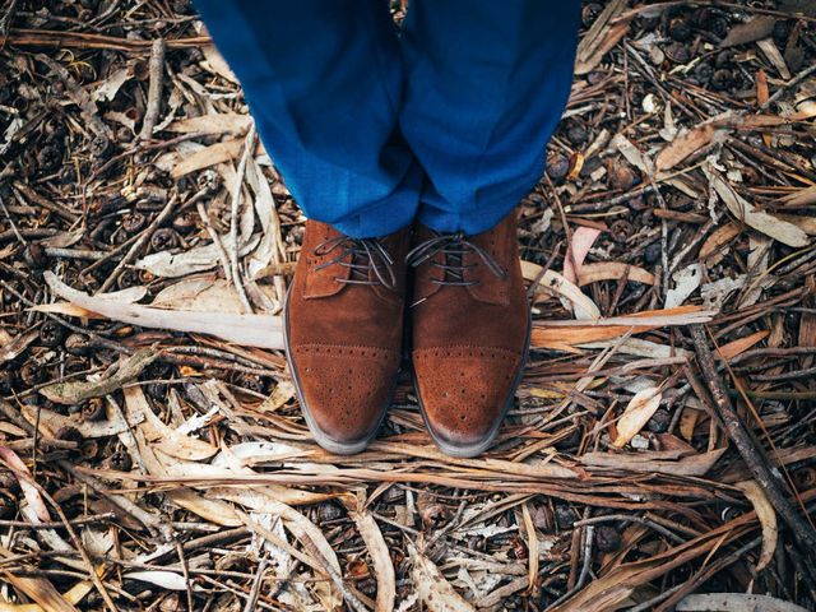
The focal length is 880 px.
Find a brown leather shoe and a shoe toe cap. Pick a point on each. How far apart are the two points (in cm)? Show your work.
Brown leather shoe: at (467, 333), depth ≈ 78.9 cm
Shoe toe cap: at (464, 393), depth ≈ 77.4 cm
Offset across the image ≈ 5.2 cm
Depth offset = 78.9 - 77.4 = 1.5 cm
Straight-line distance = √(offset across the image² + depth offset²) = √(5.2² + 1.5²) = 5.4 cm
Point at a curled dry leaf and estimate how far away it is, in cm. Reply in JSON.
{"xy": [180, 320], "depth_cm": 84.2}
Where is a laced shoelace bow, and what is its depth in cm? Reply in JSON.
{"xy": [453, 259], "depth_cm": 79.3}
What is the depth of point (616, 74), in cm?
94.1
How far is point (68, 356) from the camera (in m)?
0.846
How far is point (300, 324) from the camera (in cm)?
79.5
